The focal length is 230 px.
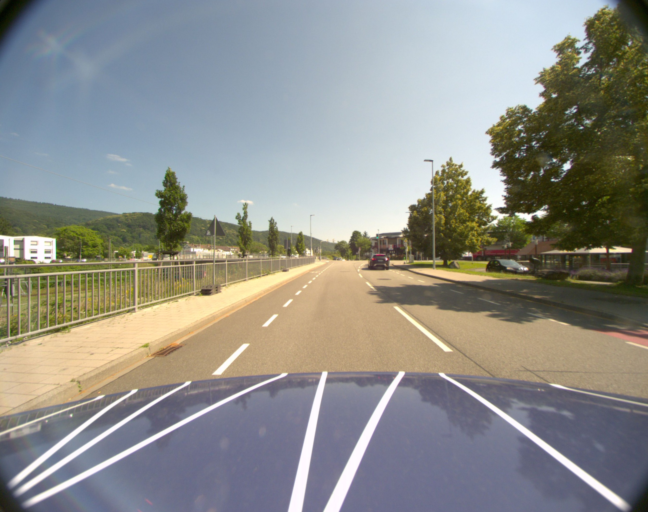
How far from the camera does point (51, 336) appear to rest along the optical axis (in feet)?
13.7

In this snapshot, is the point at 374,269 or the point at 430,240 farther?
the point at 430,240

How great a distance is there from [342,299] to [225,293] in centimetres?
492

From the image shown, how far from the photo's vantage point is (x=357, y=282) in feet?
43.8

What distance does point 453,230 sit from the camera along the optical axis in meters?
23.4

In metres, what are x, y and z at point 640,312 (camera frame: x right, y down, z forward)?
(7.94, 1.36, 5.74)

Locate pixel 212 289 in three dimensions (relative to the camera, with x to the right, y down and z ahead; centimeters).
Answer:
(-420, 115, 845)

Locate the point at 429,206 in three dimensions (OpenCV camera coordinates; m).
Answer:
(12.78, -6.31, 27.88)

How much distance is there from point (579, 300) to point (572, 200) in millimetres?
3992

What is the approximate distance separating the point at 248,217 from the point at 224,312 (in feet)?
37.5

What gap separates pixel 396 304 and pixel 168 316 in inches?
260

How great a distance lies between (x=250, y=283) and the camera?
507 inches

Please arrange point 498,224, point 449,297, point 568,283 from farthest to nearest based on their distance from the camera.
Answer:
point 498,224 > point 568,283 > point 449,297

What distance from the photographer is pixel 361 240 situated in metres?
75.9

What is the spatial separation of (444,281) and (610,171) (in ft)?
27.4

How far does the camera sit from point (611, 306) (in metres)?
6.50

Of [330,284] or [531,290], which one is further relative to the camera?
[330,284]

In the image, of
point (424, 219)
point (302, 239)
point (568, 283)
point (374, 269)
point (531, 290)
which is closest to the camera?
point (531, 290)

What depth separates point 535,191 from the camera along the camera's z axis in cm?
889

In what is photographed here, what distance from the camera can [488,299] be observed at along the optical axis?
27.2 feet

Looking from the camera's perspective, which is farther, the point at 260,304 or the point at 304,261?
the point at 304,261

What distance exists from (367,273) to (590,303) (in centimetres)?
1334

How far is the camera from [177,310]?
21.6ft
